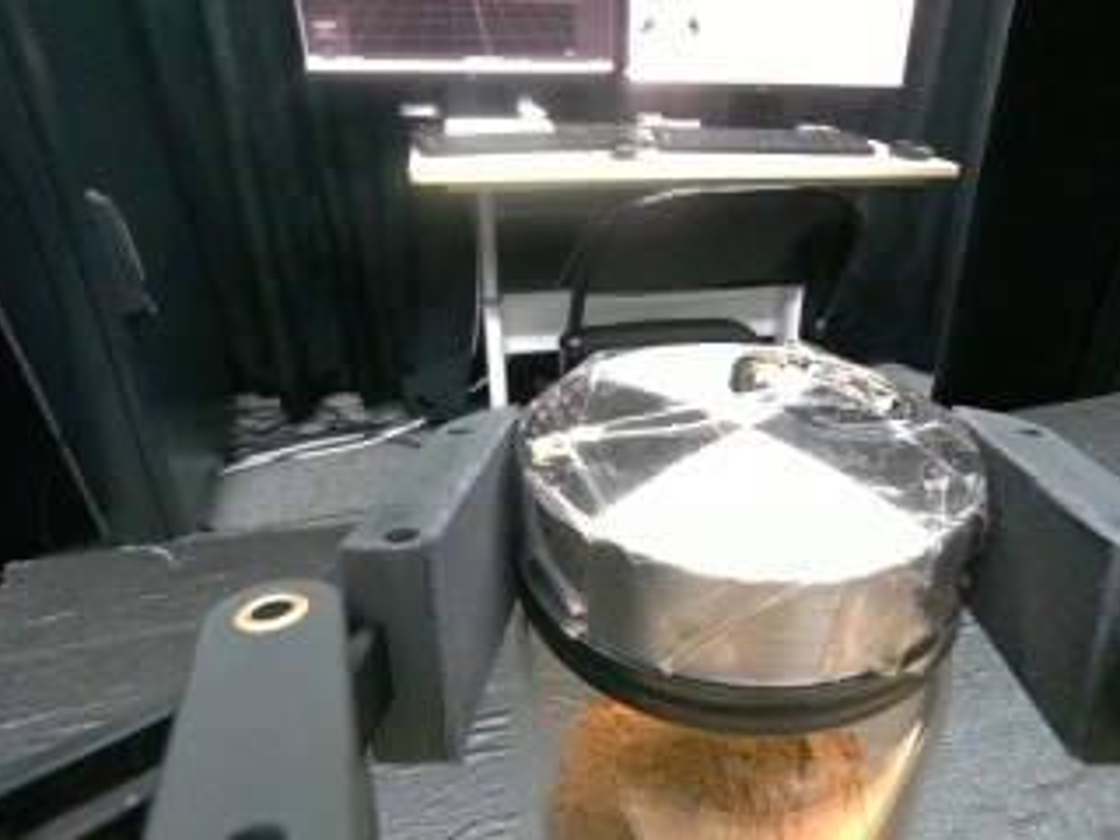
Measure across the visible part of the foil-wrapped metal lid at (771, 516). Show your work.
Physical span ~ 4.9 cm
Edge pixels: (530, 516), (981, 516)
Span in the image = 981 - 530 = 451 px
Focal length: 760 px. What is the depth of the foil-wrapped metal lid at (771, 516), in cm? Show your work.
Depth = focal length * physical span / span in the image = 760 * 4.9 / 451 = 8.3 cm
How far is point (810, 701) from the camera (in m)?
0.075
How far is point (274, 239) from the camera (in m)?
1.891
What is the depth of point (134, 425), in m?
1.378
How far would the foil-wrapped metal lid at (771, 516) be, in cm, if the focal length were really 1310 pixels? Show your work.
Depth = focal length * physical span / span in the image = 1310 * 4.9 / 451 = 14.2 cm
